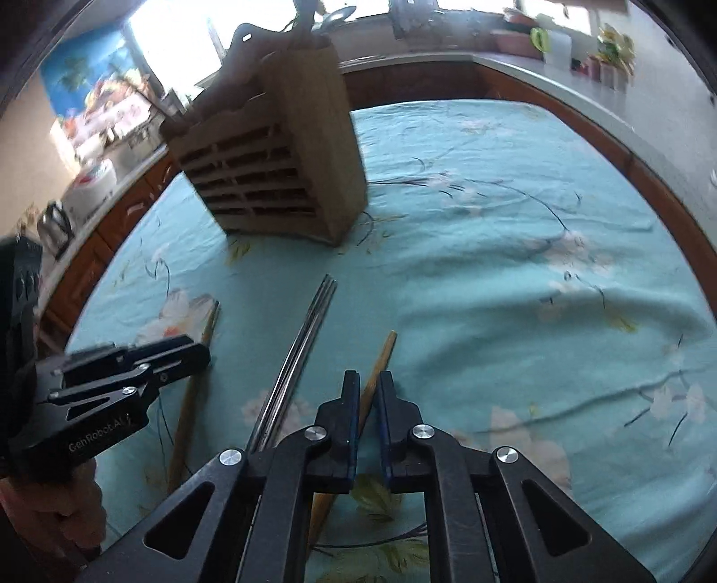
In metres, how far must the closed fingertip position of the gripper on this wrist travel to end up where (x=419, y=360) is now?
0.028

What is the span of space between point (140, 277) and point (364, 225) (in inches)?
11.44

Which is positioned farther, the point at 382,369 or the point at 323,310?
the point at 323,310

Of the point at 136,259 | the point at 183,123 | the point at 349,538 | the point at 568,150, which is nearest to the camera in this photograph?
the point at 349,538

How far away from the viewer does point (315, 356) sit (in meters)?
0.146

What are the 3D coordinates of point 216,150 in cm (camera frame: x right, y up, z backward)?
(-10.5, 11.2, -15.3)

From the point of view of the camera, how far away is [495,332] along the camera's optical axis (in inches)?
5.05

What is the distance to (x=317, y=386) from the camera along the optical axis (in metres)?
0.135

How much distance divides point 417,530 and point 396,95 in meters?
1.245

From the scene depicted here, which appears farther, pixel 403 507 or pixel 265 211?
pixel 265 211

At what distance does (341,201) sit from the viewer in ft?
0.597

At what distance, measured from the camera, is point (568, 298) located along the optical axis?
0.408 ft

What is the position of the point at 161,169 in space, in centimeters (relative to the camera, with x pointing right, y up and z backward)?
(-97.4, 66.4, -93.6)

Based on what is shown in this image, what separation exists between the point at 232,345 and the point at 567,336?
0.198m

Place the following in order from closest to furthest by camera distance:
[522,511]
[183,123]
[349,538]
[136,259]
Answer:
[522,511], [349,538], [183,123], [136,259]

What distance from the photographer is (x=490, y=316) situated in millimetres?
134

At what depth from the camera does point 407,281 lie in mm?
160

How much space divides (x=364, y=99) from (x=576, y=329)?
1.184 meters

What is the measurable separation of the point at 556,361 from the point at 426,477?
9.4 centimetres

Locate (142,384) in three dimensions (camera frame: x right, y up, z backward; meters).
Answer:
(-0.112, -0.038, -0.102)

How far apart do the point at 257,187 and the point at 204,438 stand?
6.69 inches

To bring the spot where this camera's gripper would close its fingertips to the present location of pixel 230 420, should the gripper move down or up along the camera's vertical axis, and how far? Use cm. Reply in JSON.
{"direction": "down", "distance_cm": 2.7}

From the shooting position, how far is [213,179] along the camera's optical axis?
0.598 feet

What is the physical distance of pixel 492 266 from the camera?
0.151 meters

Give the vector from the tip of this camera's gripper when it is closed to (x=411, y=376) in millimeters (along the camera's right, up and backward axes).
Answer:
(21, 4, 2)

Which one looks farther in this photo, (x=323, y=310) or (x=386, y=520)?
(x=323, y=310)

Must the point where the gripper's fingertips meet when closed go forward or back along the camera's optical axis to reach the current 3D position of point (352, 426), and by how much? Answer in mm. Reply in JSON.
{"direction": "back", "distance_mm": 49}
